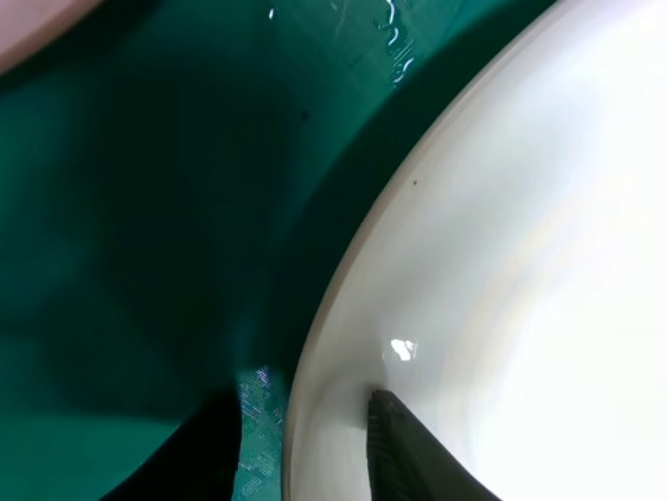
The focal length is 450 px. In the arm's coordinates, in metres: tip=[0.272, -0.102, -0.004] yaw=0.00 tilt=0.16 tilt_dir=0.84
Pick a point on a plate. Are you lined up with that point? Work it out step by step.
Plate: at (535, 299)
Going straight down, the gripper lands at: (299, 411)
Error right in the image ≈ 0.049 m
Error up in the image ≈ 0.024 m
Image right, in the arm's axes = (cos(yaw), sin(yaw)) = (cos(0.00), sin(0.00)) = (1.000, 0.000)
Image up, in the arm's axes = (-sin(yaw), cos(yaw)) = (0.000, 1.000)
Move = error right · image right + error up · image up = 0.049 · (1.000, 0.000) + 0.024 · (0.000, 1.000) = (0.049, 0.024) m
New position = tip + move = (0.272, -0.102) + (0.049, 0.024) = (0.321, -0.078) m
Length of the move = √(0.049² + 0.024²) = 0.055 m
Lined up (within 0.02 m)? 0.055 ≥ 0.02, so no
